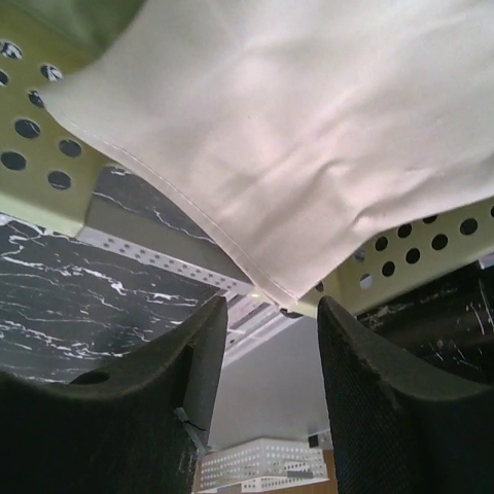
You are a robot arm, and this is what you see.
**To center the gripper on the basket at column 11, row 125, go left or right?**
Left.

**8.4cm forward along the gripper axis — would that still leave it short of the basket at column 11, row 125?**
No.

